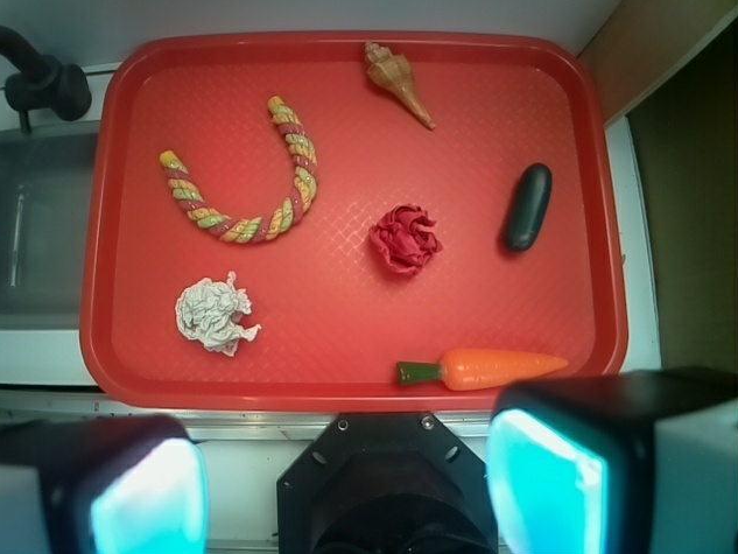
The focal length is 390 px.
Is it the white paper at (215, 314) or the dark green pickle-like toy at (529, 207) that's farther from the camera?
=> The dark green pickle-like toy is further.
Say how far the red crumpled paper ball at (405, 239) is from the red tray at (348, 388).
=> 11.4 cm
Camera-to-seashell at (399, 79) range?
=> Depth: 30.1 cm.
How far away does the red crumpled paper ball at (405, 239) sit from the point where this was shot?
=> 25.9 cm.
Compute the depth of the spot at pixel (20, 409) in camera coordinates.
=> Depth: 26.8 cm.
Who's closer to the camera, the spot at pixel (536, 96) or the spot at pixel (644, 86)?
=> The spot at pixel (644, 86) is closer to the camera.
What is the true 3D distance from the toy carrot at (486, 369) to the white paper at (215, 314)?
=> Close to 18.7 cm.
